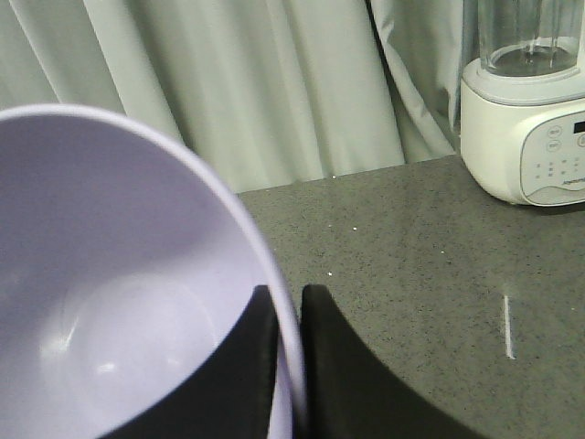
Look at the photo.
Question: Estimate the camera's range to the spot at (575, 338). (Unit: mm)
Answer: Around 459mm

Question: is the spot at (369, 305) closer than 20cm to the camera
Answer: No

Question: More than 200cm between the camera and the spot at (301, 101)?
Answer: No

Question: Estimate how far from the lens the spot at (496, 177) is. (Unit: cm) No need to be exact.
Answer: Around 62cm

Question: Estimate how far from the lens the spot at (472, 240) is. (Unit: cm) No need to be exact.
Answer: Around 61cm

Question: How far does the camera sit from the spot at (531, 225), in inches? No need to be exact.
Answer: Around 24in

